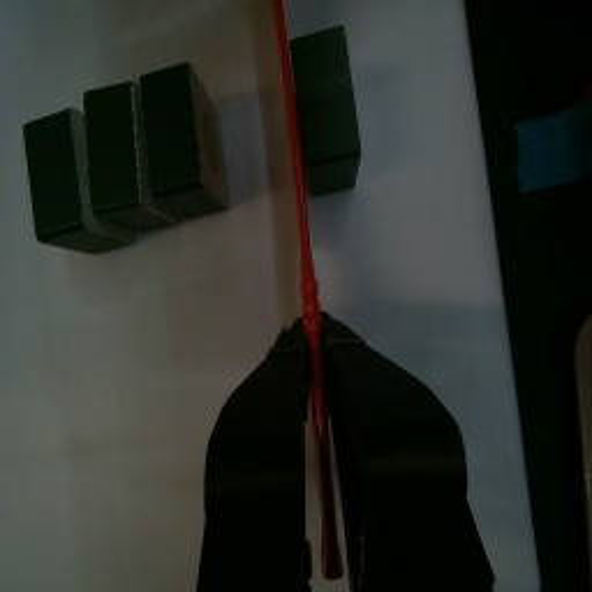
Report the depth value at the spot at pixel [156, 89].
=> 0.144 meters
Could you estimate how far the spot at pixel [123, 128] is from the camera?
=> 0.144 meters
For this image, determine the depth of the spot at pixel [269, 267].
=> 0.174 meters
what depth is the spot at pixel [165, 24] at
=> 0.182 meters
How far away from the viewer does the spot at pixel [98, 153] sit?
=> 0.144 meters
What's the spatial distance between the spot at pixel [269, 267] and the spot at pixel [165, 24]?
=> 0.107 meters
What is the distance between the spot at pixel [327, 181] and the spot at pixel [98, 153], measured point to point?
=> 0.093 meters
